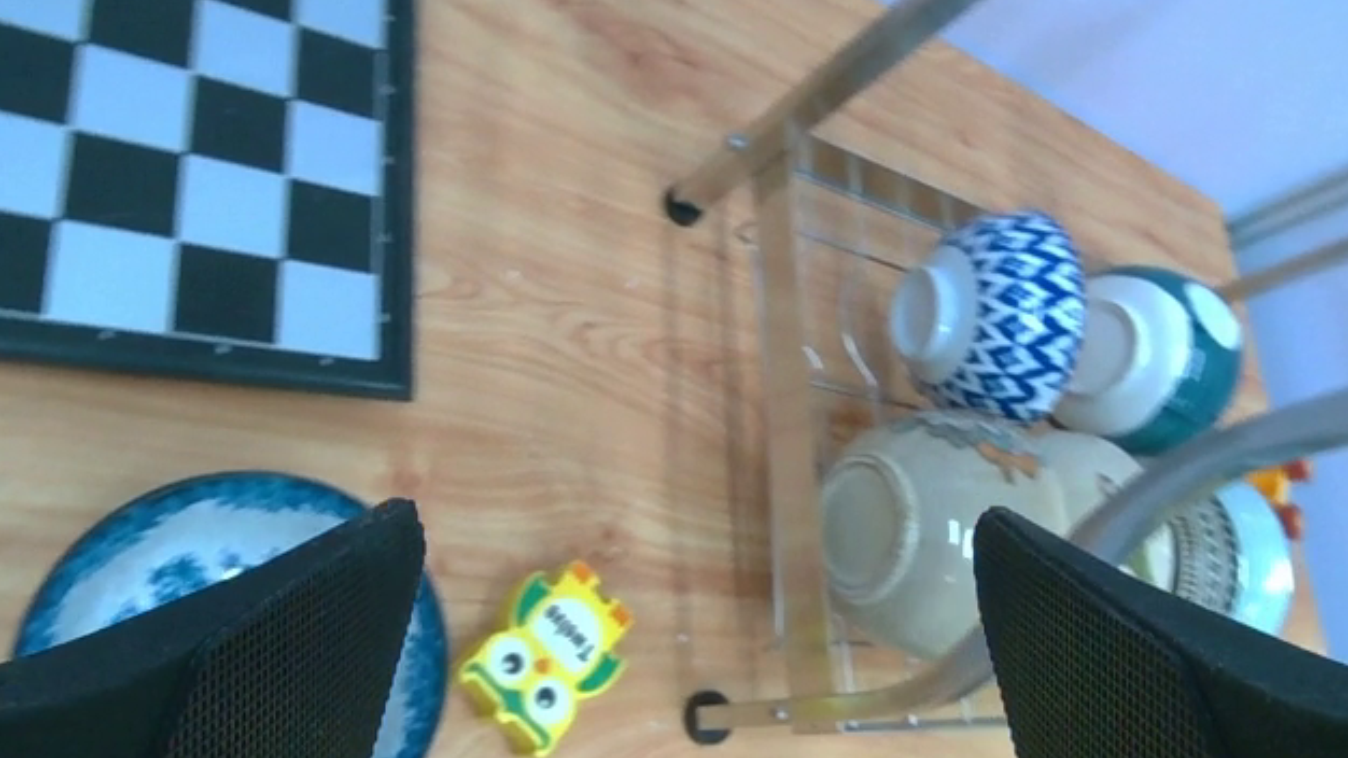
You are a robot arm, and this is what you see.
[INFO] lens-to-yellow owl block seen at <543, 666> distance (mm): 361
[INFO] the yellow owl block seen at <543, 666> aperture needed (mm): 65
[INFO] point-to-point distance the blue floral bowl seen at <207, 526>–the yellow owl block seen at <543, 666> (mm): 133
